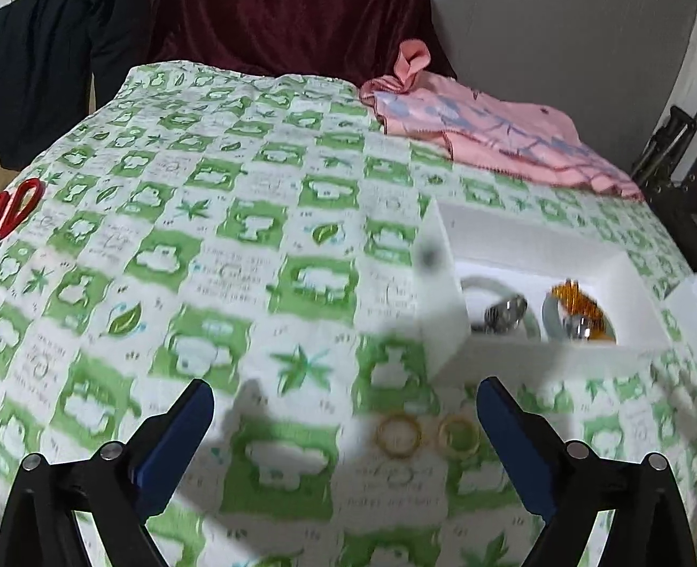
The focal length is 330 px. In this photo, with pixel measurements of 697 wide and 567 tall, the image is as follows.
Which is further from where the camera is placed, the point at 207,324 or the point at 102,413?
the point at 207,324

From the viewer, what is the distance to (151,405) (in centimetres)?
12.1

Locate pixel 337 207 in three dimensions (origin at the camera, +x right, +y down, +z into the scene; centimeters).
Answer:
(-0.8, -5.4, 23.3)

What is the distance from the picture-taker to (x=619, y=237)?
316mm

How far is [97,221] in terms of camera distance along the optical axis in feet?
0.612

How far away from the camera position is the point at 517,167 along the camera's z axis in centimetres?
32.9

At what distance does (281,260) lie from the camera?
0.627 feet

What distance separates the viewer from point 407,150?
0.313 meters

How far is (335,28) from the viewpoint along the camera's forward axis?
38.9 cm

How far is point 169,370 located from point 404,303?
131 mm

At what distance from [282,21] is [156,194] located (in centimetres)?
38.1

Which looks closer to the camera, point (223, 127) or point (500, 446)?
point (500, 446)

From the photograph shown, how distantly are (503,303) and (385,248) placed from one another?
8.3cm

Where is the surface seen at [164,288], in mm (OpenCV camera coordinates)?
(-102, 2, 163)

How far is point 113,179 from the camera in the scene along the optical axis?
222 millimetres

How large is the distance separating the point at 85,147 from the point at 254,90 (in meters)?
0.228

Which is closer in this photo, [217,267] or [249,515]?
[249,515]
